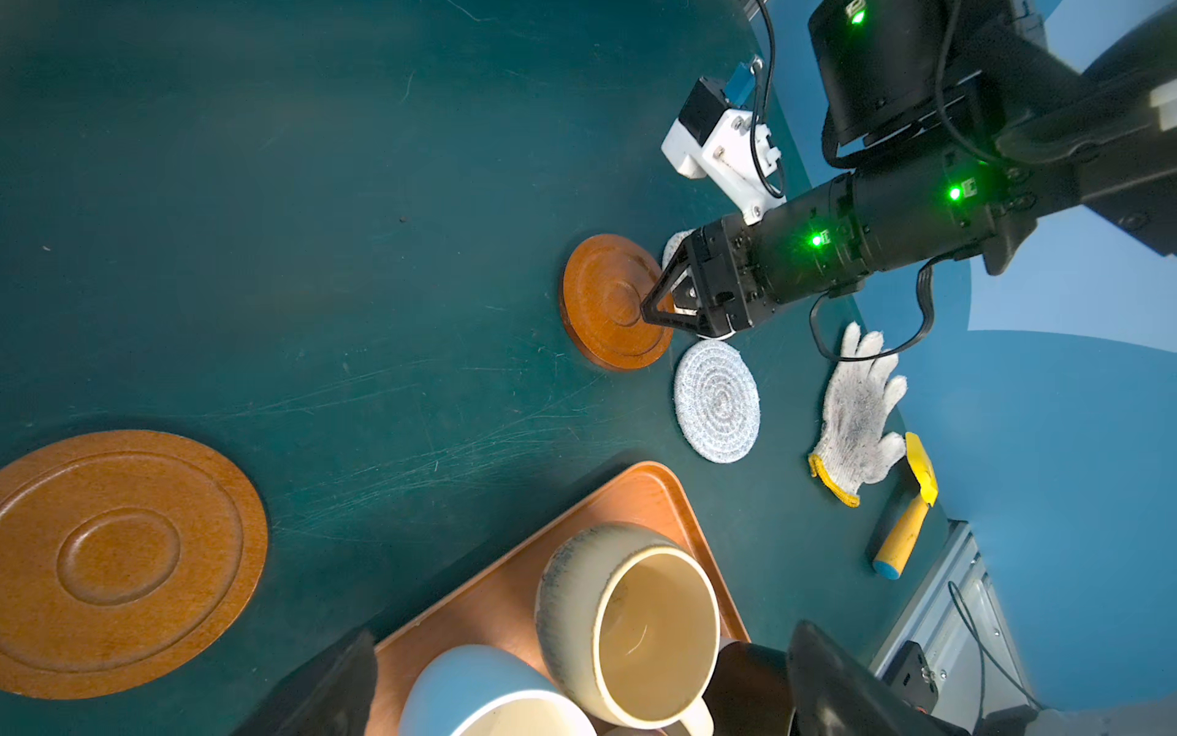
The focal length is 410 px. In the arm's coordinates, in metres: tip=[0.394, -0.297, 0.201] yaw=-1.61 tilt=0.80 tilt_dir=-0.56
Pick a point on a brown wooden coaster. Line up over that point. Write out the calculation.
Brown wooden coaster: pixel (132, 517)
Going straight down, the gripper lands at: (439, 549)
Offset right in the picture ≈ -0.140 m
Offset up in the picture ≈ 0.024 m
Picture right, in the arm's axes = (cos(yaw), sin(yaw)) = (cos(-1.61), sin(-1.61)) = (-0.039, -0.999)
Picture up, in the arm's axes = (-sin(yaw), cos(yaw)) = (0.999, -0.039)
Move = offset right × picture right + offset up × picture up = -0.140 × (-0.039, -0.999) + 0.024 × (0.999, -0.039) = (0.029, 0.139) m
New position = tip + move = (0.394, -0.297) + (0.029, 0.139) = (0.423, -0.158) m
Distance to move = √(0.029² + 0.139²) = 0.142 m
Already lined up (within 0.02 m)? 0.142 ≥ 0.02, so no
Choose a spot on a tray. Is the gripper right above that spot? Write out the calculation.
Tray: pixel (484, 614)
Going straight down, the gripper lands at: (439, 549)
Offset right in the picture ≈ 0.030 m
Offset up in the picture ≈ -0.039 m
Picture right, in the arm's axes = (cos(yaw), sin(yaw)) = (cos(-1.61), sin(-1.61)) = (-0.039, -0.999)
Picture up, in the arm's axes = (-sin(yaw), cos(yaw)) = (0.999, -0.039)
Move = offset right × picture right + offset up × picture up = 0.030 × (-0.039, -0.999) + (-0.039) × (0.999, -0.039) = (-0.040, -0.028) m
New position = tip + move = (0.394, -0.297) + (-0.040, -0.028) = (0.354, -0.325) m
Distance to move = √((-0.040)² + (-0.028)²) = 0.049 m
Lined up (within 0.02 m)? 0.049 ≥ 0.02, so no
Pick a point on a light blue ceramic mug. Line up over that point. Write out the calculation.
Light blue ceramic mug: pixel (476, 693)
Going straight down, the gripper lands at: (439, 549)
Offset right in the picture ≈ 0.004 m
Offset up in the picture ≈ -0.045 m
Picture right, in the arm's axes = (cos(yaw), sin(yaw)) = (cos(-1.61), sin(-1.61)) = (-0.039, -0.999)
Picture up, in the arm's axes = (-sin(yaw), cos(yaw)) = (0.999, -0.039)
Move = offset right × picture right + offset up × picture up = 0.004 × (-0.039, -0.999) + (-0.045) × (0.999, -0.039) = (-0.045, -0.002) m
New position = tip + move = (0.394, -0.297) + (-0.045, -0.002) = (0.349, -0.299) m
Distance to move = √((-0.045)² + (-0.002)²) = 0.045 m
Already lined up (within 0.02 m)? 0.045 ≥ 0.02, so no
